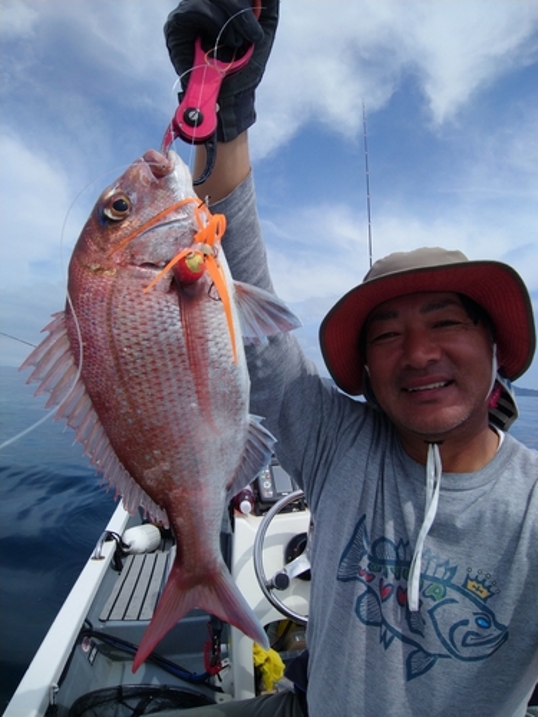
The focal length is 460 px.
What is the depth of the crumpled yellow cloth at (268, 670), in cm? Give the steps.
Opposite edges: (255, 642), (268, 692)
Real size ≈ 9.5 cm
Size in pixels = √((268 - 255)² + (692 - 642)²) = 52 px
Depth = focal length · real size / size in pixels = 460 · 9.5 / 52 = 84.0 cm
